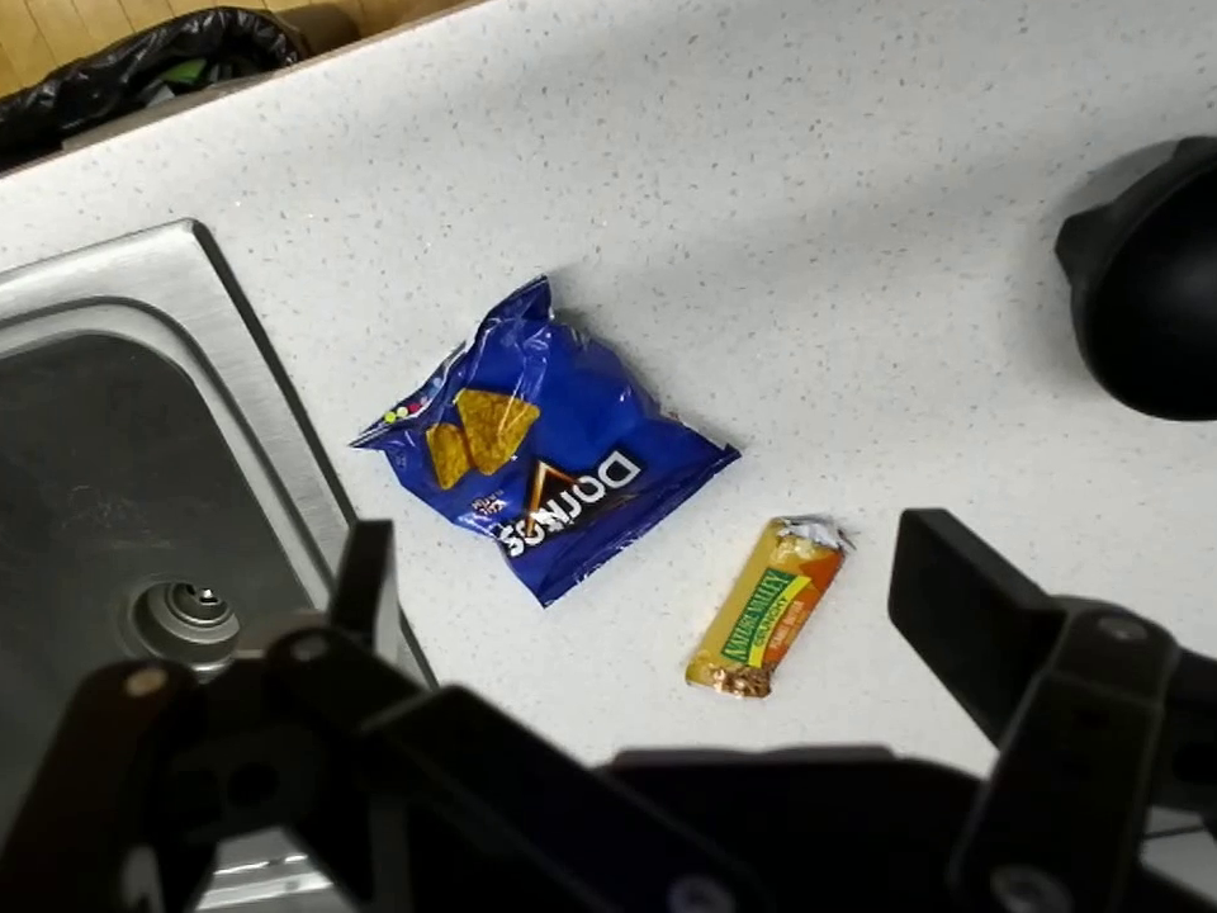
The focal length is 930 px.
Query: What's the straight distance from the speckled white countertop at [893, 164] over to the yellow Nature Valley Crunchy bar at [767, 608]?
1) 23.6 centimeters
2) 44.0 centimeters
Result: 1)
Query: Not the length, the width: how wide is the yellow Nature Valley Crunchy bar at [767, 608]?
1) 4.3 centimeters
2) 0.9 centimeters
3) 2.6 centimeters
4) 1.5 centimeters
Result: 1)
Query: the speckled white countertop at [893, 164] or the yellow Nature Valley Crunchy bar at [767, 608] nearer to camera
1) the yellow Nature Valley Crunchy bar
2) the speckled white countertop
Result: 2)
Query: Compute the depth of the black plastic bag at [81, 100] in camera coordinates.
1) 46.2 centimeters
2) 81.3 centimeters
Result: 2)
